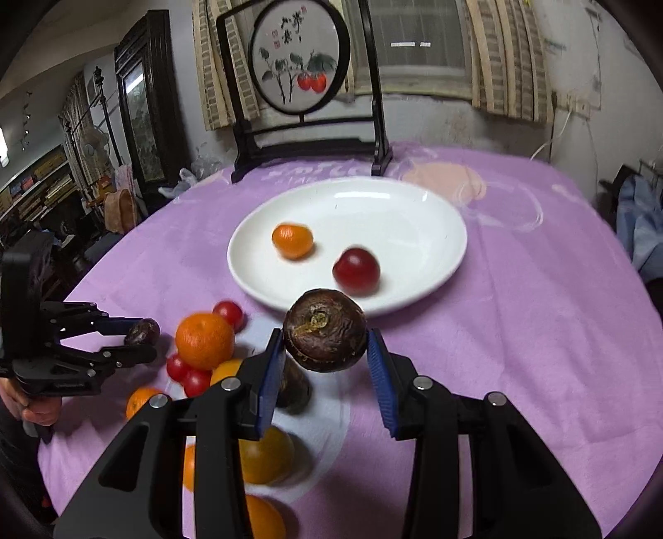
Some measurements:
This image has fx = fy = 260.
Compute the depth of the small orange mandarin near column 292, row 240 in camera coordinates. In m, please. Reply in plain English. Relative to the camera, the small orange mandarin near column 292, row 240 sits at a depth of 0.249 m.
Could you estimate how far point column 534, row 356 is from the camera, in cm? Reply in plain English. The camera is separated from point column 534, row 356 by 13.8 cm.
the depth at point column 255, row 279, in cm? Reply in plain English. Point column 255, row 279 has a depth from the camera of 24.2 cm.
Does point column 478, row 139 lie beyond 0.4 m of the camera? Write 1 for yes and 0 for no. 1
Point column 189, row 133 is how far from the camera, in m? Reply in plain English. Point column 189, row 133 appears at a camera distance of 1.307 m.
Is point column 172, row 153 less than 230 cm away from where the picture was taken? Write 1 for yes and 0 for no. 1
